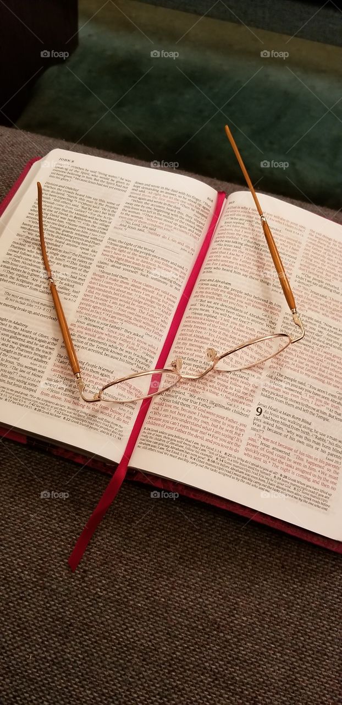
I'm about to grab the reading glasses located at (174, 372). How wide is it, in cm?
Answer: approximately 13.3 centimeters
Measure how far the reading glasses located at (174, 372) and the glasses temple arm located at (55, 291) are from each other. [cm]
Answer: approximately 8.8 centimeters
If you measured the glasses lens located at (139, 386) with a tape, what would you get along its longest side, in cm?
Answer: approximately 4.6 centimeters
